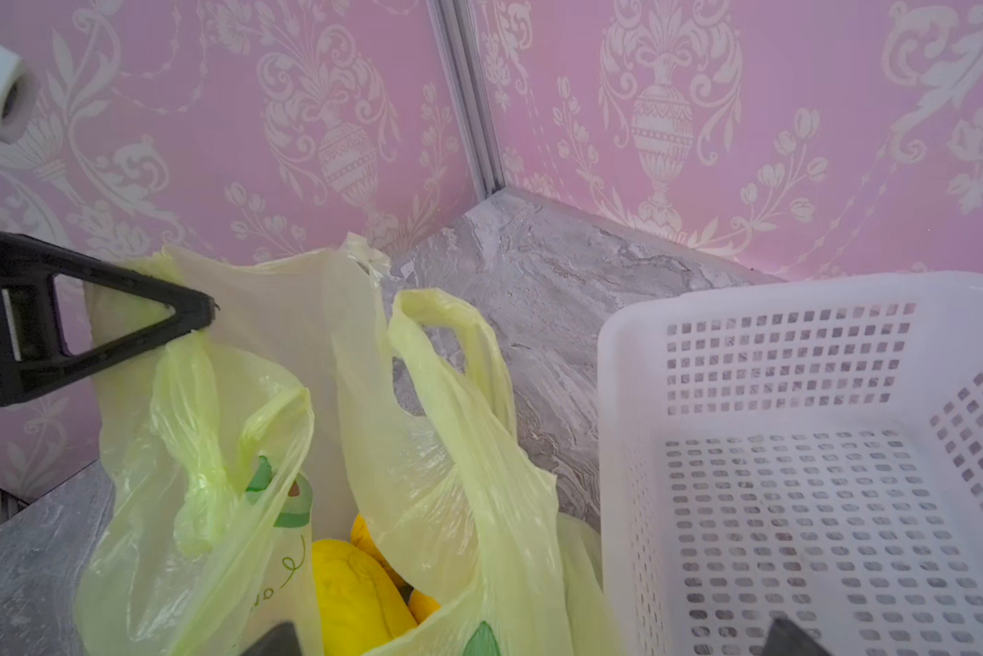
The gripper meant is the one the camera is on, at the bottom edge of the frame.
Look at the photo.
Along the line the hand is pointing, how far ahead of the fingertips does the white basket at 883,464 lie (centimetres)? The forward offset of the white basket at 883,464 from the gripper's fingertips along the tool axis is 21.3cm.
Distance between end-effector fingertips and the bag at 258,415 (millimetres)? The gap between the jaw tips and the bag at 258,415 is about 171mm.
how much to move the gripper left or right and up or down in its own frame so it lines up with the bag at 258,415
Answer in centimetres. To center the bag at 258,415 on the tool axis, the gripper moves 11.9cm left and 2.0cm down.
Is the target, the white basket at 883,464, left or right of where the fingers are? Horizontally, the white basket at 883,464 is offset from the gripper to the right.
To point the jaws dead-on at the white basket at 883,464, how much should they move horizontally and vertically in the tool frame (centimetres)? To line the gripper up with the white basket at 883,464 in its own frame, it should move 26.1cm right and 11.7cm down.
